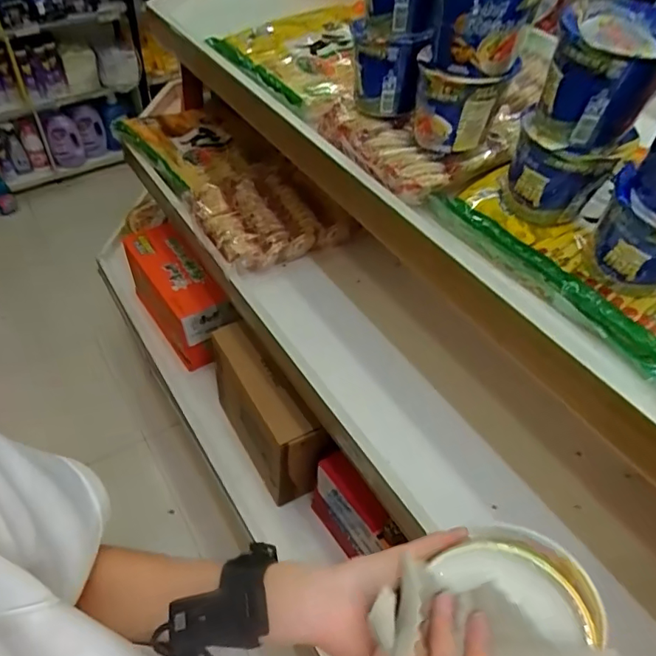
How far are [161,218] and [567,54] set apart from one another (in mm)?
1449

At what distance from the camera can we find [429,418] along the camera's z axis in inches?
38.62

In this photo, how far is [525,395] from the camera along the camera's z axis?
100.4 cm

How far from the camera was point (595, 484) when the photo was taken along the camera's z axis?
2.935 feet

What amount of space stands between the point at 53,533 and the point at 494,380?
2.891 ft

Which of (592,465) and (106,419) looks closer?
(592,465)

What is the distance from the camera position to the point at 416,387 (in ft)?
3.367

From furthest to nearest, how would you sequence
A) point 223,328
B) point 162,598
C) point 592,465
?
point 223,328, point 592,465, point 162,598

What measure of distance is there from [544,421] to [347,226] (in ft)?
1.857

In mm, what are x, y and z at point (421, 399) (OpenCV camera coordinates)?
(177, 144, 1009)

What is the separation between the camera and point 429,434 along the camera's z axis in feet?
3.147

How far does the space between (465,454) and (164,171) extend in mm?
1028

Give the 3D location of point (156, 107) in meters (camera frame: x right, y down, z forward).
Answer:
(-0.535, -0.665, 1.614)

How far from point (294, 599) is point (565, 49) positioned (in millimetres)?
615

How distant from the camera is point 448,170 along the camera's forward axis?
796 millimetres

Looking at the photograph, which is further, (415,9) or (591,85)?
(415,9)

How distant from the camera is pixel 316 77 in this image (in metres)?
1.018

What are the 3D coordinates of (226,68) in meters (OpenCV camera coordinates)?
(-0.210, -0.507, 1.078)

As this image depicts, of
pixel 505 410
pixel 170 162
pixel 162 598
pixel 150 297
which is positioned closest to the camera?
pixel 162 598

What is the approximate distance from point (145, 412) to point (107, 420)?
0.152m

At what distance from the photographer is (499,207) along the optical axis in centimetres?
76.1

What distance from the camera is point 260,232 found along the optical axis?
1.147 metres
